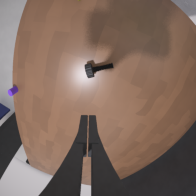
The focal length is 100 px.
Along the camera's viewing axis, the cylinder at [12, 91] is 20 cm out.
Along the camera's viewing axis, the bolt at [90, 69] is 17 cm out.
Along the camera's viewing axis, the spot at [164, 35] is 16 cm out.
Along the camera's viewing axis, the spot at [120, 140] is 30 cm out.
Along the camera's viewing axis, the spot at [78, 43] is 18 cm out.
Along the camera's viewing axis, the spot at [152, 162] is 45 cm out.
